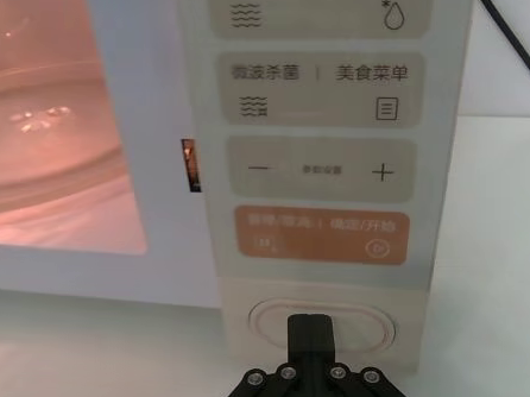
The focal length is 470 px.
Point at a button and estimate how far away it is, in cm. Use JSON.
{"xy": [269, 168], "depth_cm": 14.8}
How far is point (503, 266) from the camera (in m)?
0.27
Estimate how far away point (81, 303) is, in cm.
25.6
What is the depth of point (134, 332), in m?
0.24
